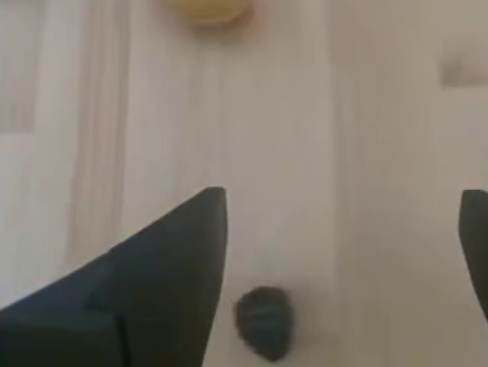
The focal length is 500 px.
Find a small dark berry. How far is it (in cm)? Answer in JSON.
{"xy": [264, 319], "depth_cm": 18.2}
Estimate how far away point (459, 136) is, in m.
0.21
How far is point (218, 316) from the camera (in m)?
0.20
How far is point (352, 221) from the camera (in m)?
0.20
